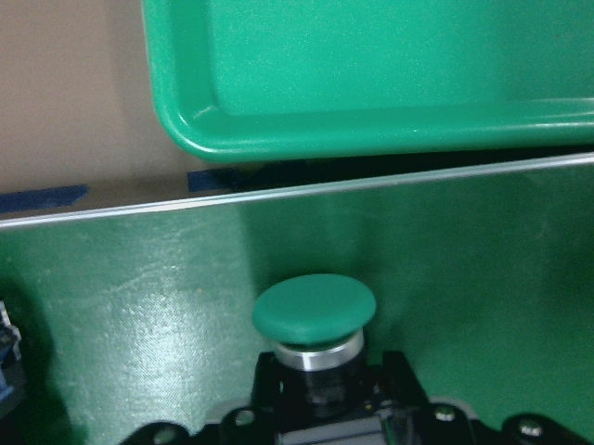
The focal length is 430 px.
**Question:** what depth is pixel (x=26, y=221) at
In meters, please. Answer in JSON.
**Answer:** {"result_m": 0.149}

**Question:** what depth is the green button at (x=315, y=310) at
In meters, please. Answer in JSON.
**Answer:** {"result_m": 0.133}

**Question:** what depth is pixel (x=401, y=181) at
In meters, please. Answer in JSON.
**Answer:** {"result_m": 0.145}

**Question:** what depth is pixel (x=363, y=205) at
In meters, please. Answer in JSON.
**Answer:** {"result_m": 0.146}

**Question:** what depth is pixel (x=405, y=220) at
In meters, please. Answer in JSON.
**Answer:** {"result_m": 0.147}

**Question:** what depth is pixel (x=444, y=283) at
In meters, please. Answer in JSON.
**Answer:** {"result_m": 0.150}

